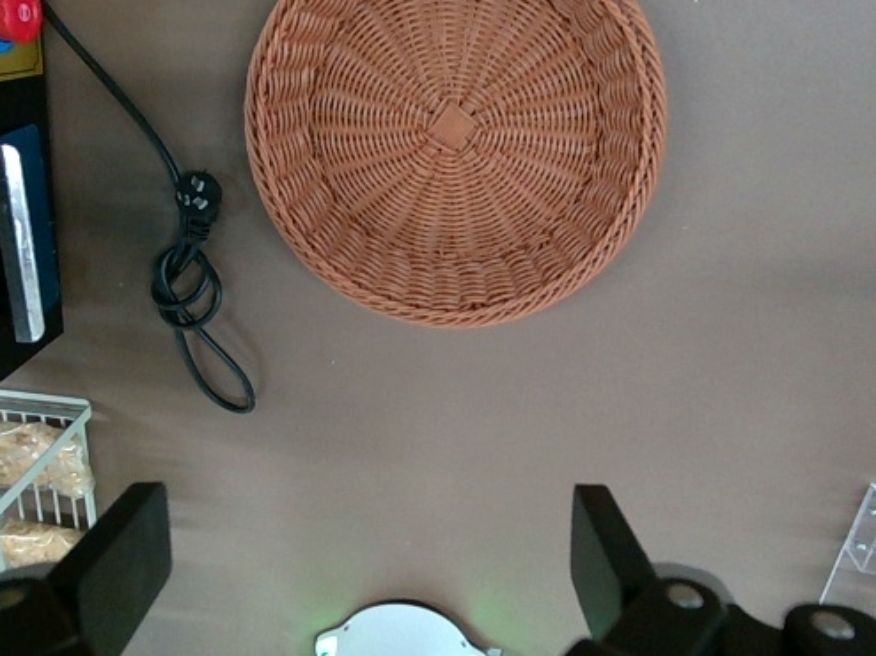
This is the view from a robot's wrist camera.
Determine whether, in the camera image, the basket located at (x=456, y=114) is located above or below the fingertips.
Above
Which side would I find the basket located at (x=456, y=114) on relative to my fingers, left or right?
Right
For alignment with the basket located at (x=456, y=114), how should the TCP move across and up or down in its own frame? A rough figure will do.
4 centimetres to the right and 11 centimetres up
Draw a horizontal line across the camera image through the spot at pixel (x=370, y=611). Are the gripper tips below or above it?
Above
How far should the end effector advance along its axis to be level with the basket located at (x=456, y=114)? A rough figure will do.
37 centimetres
